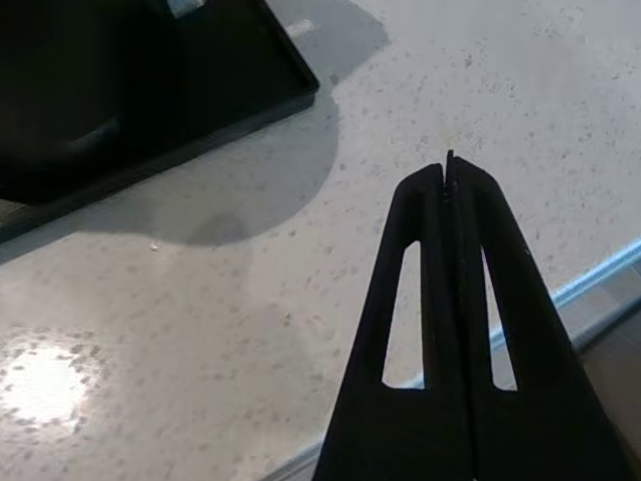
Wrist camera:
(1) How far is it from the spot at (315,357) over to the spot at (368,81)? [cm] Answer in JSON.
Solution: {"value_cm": 15.8}
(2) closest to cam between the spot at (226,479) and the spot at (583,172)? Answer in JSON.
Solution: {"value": "spot at (226,479)"}
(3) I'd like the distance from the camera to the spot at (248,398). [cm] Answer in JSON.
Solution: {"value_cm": 29.0}
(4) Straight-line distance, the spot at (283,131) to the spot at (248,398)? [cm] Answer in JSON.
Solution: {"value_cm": 13.9}
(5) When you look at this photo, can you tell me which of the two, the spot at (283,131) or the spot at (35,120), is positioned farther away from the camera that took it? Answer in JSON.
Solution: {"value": "spot at (283,131)"}
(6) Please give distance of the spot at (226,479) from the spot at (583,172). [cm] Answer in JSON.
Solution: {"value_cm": 22.9}
